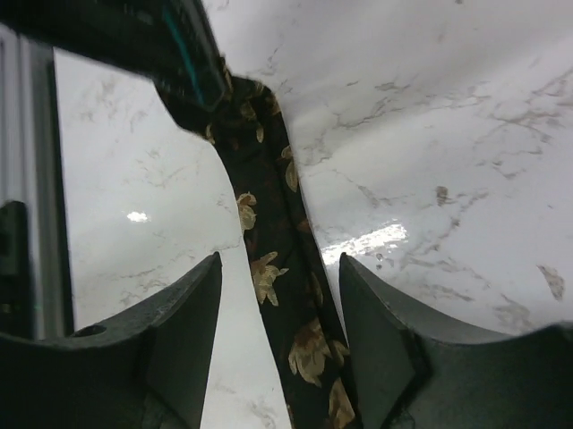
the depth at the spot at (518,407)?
about 4.2 centimeters
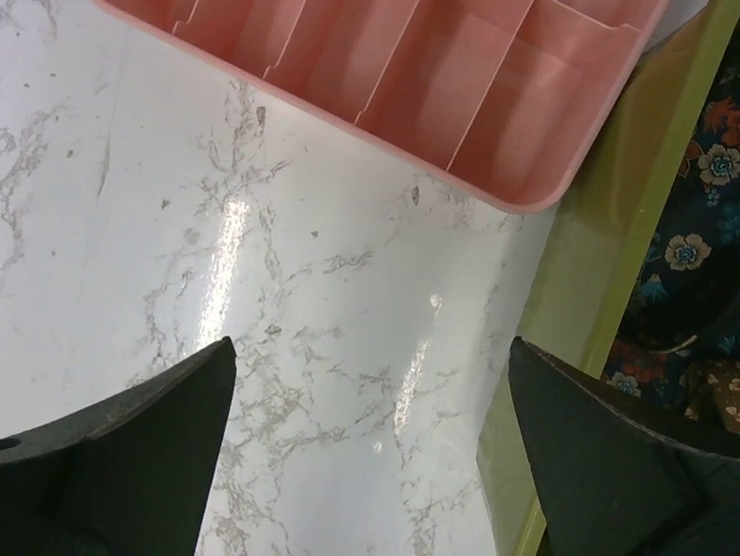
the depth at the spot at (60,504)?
about 6.8 centimeters
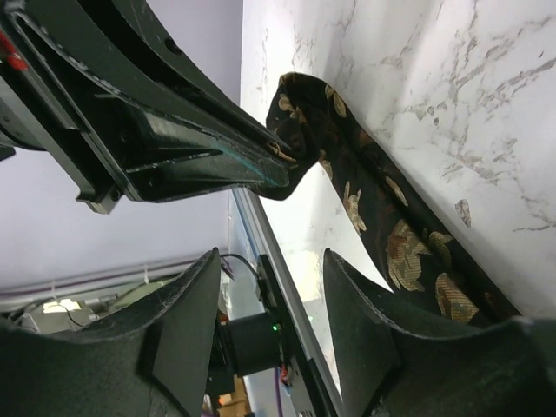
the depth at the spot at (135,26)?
about 14.5 centimeters
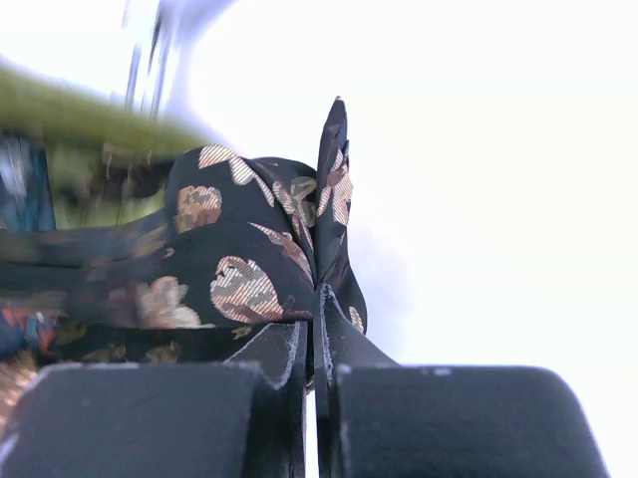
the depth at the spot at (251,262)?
about 12.9 centimeters
